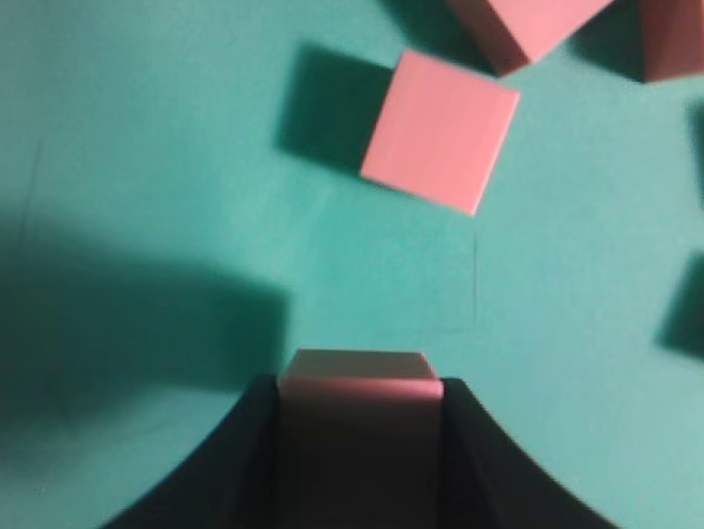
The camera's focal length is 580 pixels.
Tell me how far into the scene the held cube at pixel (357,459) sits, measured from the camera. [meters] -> 0.101 meters.
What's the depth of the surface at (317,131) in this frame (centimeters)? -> 16.6 centimeters.
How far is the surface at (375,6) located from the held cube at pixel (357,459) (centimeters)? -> 12.1 centimeters.
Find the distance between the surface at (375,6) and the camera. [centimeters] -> 16.1 centimeters.
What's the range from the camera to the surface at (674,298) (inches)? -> 6.8 inches.
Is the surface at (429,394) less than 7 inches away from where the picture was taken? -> Yes.
